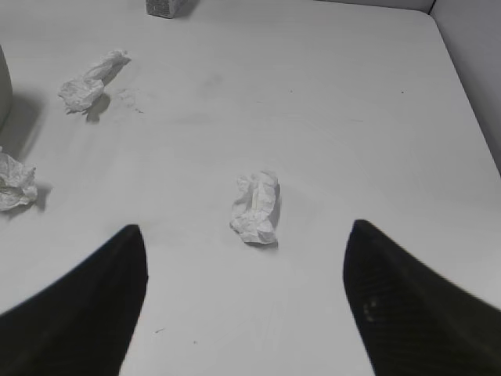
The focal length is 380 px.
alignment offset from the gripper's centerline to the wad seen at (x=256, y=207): Right 1.2 centimetres / down 11.1 centimetres
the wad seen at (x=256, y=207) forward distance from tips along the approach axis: 22.7 centimetres
